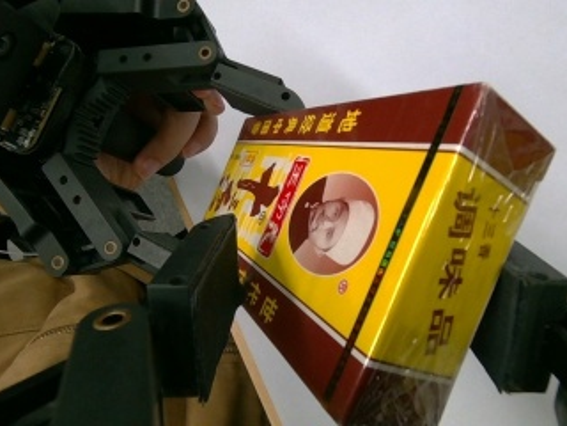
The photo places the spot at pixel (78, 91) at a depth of fifteen centimetres.
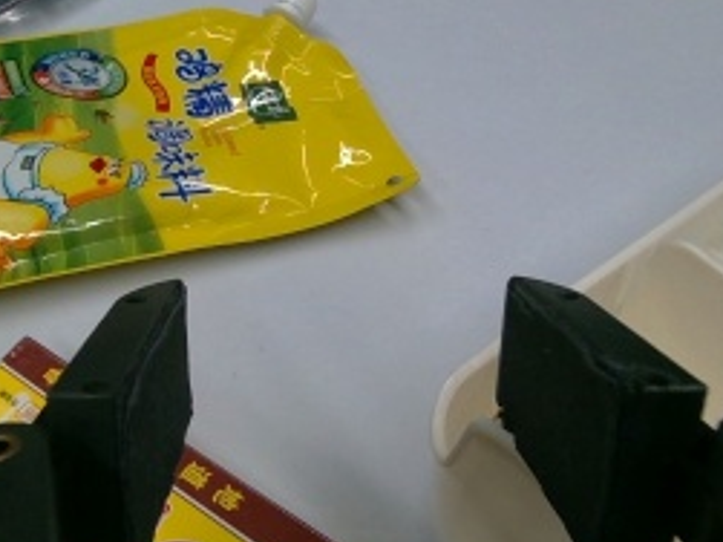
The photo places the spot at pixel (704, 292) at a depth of seventeen centimetres.
